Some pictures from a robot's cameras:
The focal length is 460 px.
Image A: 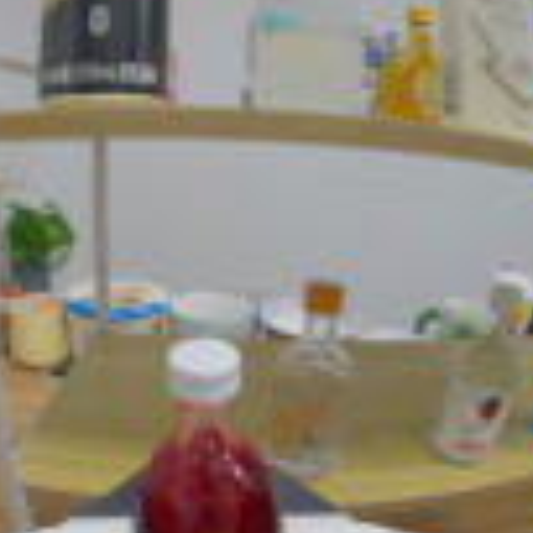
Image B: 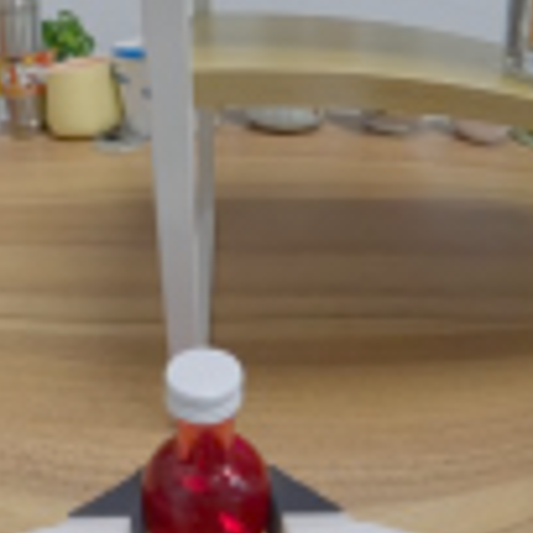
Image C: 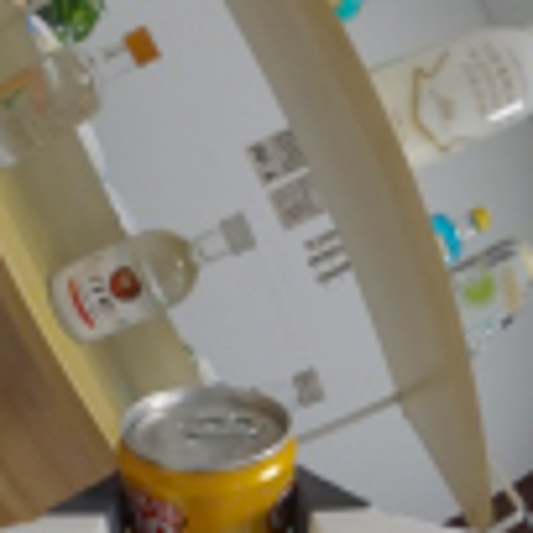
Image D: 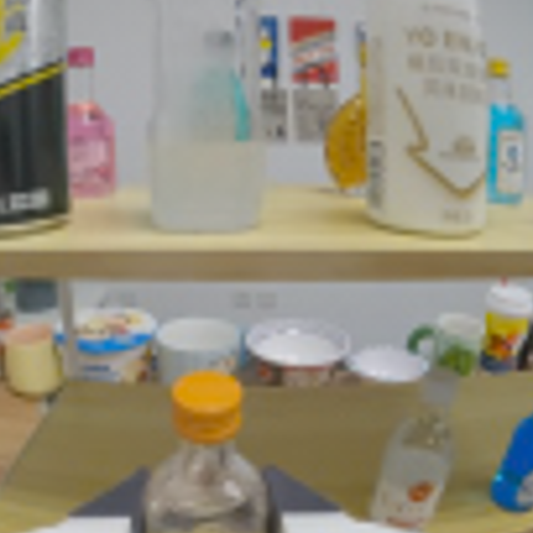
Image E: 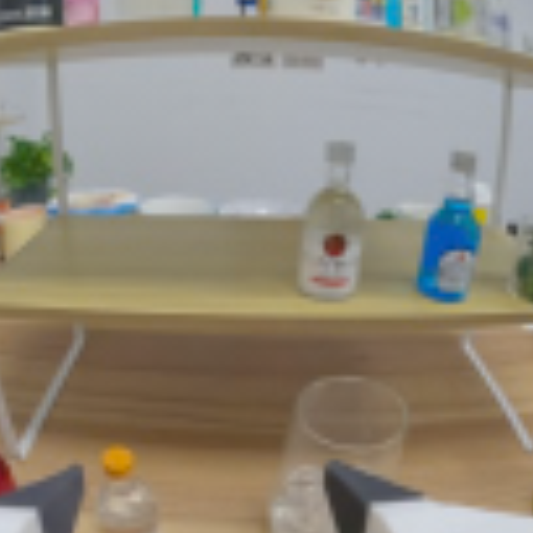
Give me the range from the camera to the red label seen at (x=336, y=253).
roughly 11.0 inches
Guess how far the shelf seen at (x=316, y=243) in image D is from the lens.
roughly 6.0 inches
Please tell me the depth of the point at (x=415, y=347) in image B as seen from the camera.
roughly 10.0 inches
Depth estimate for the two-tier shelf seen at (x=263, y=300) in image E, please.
roughly 11.5 inches
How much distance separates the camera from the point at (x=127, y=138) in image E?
roughly 78.2 inches
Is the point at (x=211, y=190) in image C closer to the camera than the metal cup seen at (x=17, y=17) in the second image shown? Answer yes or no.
no
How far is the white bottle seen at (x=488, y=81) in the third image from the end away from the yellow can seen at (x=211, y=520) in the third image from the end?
roughly 8.1 inches
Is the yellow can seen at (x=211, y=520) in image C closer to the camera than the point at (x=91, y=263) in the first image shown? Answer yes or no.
yes
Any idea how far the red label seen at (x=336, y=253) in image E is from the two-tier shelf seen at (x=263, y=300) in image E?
roughly 2.2 inches
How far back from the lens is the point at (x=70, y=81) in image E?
roughly 72.9 inches
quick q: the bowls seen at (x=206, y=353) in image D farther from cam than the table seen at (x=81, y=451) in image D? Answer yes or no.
yes
